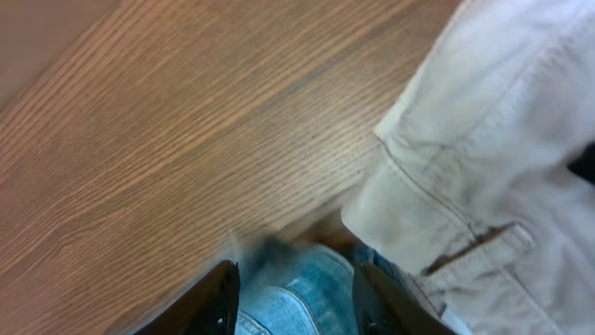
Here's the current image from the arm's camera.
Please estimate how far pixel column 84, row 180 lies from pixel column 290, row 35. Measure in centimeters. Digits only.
23.1
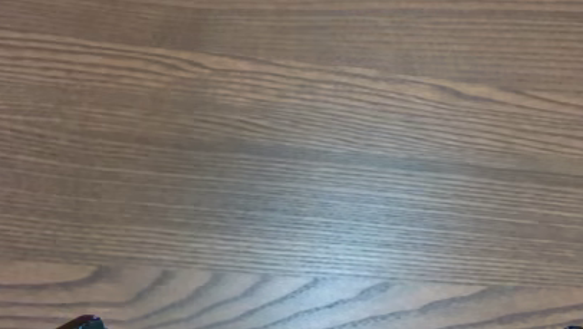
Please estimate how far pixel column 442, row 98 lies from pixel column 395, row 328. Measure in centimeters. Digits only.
18.0
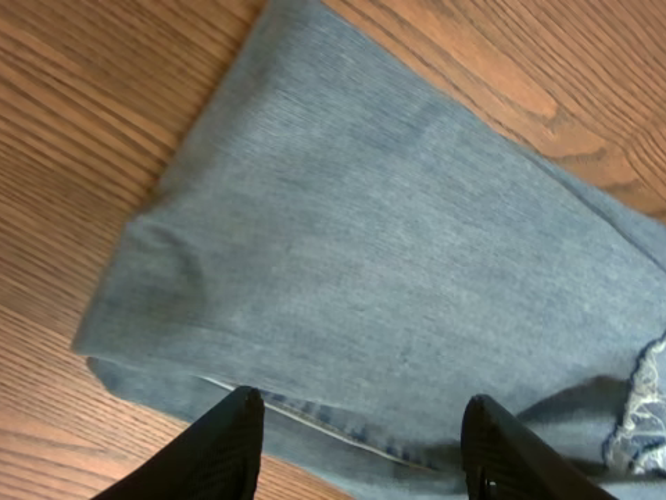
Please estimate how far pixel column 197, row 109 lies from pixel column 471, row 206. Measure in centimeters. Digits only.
14.2
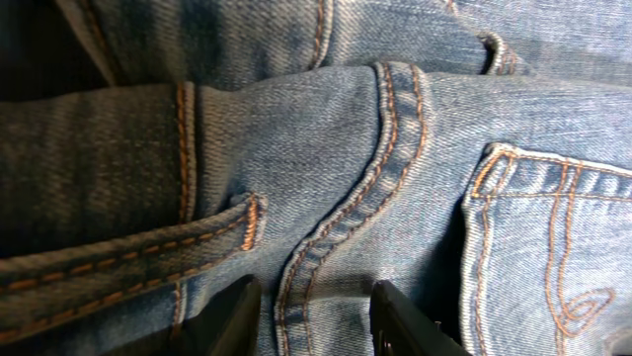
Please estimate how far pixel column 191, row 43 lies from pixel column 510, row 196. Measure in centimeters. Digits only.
11.3
